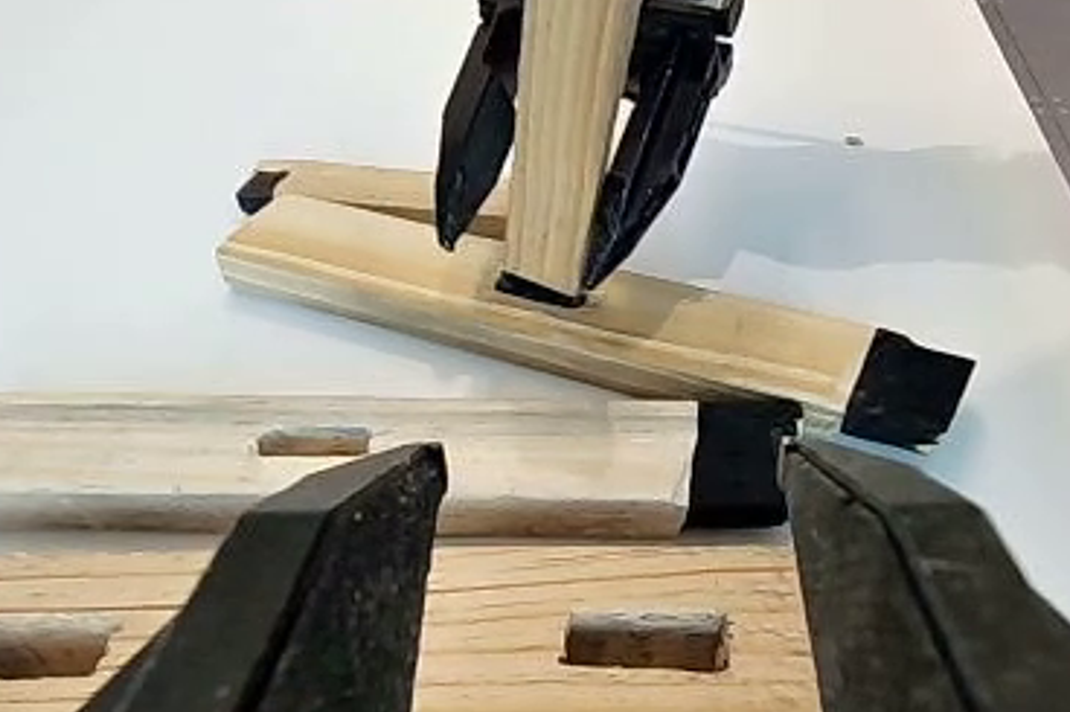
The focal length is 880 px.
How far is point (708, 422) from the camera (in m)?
0.248
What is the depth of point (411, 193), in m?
0.318
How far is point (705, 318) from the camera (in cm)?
26.9
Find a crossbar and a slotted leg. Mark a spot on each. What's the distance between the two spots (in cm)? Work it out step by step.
Crossbar: at (580, 30), depth ≈ 21.5 cm
Slotted leg: at (739, 338), depth ≈ 26.4 cm
Difference in the image plane ≈ 8.6 cm
Depth difference = 26.4 - 21.5 = 4.9 cm
Straight-line distance = sqrt(difference in the image plane^2 + depth difference^2) = sqrt(8.6^2 + 4.9^2) = 9.9 cm
